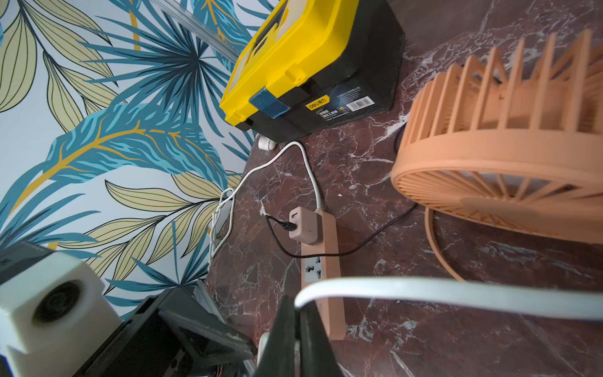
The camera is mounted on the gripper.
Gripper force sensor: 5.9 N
What's the depth of pixel column 537, row 229 in this frame?
about 146 mm
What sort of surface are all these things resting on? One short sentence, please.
They are resting on a dark reddish-brown surface with pale, marble-like veins.
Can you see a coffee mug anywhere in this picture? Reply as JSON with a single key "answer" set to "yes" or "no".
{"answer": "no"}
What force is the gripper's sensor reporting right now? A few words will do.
5.9 N
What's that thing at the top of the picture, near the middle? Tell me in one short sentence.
It is a yellow and black plastic case that looks like a toolbox.
